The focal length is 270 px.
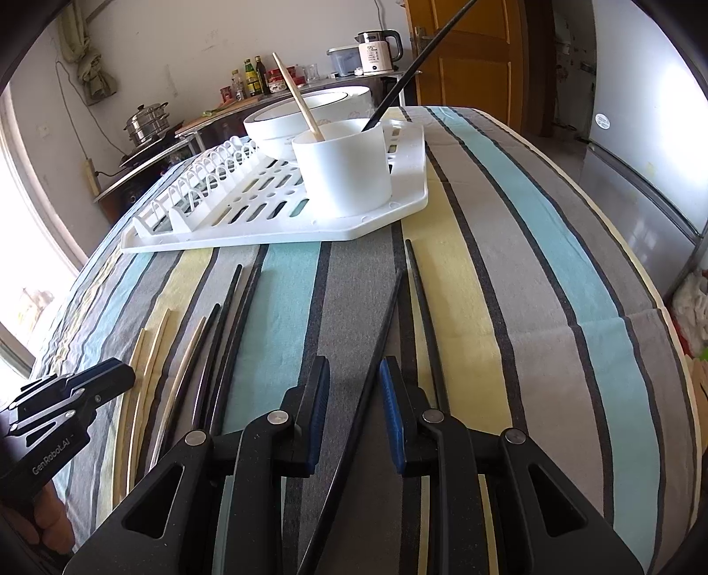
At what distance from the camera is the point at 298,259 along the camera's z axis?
19.2 centimetres

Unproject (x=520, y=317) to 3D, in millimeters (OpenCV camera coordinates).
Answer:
(96, 11, 134)

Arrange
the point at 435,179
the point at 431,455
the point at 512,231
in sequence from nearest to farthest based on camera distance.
the point at 431,455 → the point at 512,231 → the point at 435,179

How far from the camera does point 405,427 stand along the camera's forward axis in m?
0.074

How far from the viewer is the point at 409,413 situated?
0.080 metres

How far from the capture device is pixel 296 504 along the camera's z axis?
0.093m

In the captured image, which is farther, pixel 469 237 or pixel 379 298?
pixel 469 237

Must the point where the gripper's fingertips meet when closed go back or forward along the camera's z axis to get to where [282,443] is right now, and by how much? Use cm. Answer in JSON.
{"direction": "back", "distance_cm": 6.0}

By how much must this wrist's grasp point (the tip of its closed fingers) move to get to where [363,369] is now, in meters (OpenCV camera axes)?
(0.005, 0.000, 0.003)

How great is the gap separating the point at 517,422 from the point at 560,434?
0.027 meters

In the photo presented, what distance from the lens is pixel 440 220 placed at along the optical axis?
197 mm

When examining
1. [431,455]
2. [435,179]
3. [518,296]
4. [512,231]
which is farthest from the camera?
[435,179]

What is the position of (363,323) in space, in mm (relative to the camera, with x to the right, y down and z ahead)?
(6, 14, 150)

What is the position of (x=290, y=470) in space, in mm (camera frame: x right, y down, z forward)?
(-17, 48, 63)

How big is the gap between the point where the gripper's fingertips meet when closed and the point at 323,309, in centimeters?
4.6

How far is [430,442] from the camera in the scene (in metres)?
0.069

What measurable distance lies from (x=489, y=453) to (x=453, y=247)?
143mm

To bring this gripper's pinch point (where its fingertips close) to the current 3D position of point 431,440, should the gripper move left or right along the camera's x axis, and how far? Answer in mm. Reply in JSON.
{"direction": "right", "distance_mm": 22}

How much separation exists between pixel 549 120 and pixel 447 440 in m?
3.463

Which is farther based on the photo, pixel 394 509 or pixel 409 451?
pixel 394 509

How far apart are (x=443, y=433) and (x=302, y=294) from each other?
0.124m

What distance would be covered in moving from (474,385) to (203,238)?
236 mm

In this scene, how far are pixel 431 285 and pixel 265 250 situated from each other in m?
0.129

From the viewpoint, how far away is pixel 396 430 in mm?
75

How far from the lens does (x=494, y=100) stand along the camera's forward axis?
1155mm

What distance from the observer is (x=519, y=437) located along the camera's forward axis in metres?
0.062

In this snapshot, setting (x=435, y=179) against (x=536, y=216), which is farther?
(x=435, y=179)
